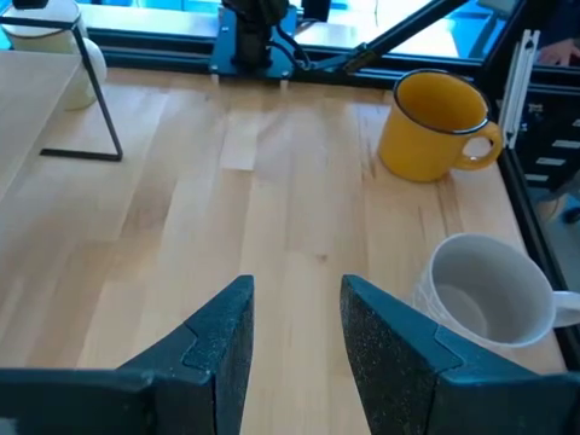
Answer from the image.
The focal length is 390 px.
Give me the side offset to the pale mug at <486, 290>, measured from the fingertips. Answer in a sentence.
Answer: The off-center distance of the pale mug at <486, 290> from the gripper centerline is 0.212 m to the right.
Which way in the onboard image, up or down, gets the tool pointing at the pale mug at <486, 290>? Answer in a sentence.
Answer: Going by the hand-eye camera, the hand must shift toward the pale mug at <486, 290> down.
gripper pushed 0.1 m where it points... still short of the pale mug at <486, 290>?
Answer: yes
